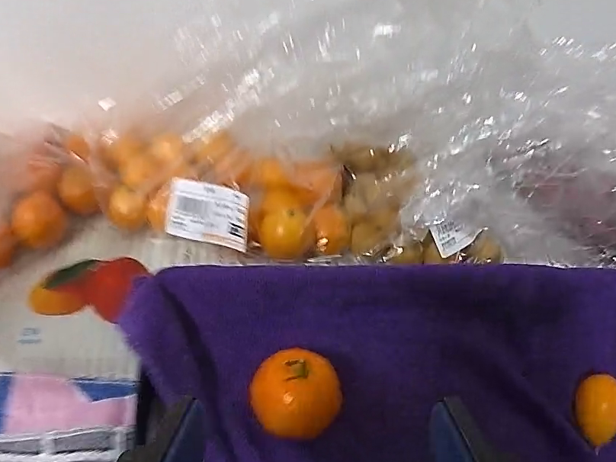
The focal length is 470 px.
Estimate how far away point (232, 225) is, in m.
0.280
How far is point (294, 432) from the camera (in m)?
0.210
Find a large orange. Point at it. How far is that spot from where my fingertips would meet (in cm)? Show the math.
Where the fingertips would meet: pixel (318, 408), depth ≈ 13.1 cm
Large orange: pixel (294, 388), depth ≈ 20.6 cm
Ahead = object depth − fingertip depth = 20.6 − 13.1 = 7.5 cm
Right of the fingertips ≈ -1.1 cm
Down from the fingertips ≈ 1.1 cm
Distance = √(ahead² + right² + down²) = √(7.5² + (-1.1)² + 1.1²) = 7.7 cm
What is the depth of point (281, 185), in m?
0.288
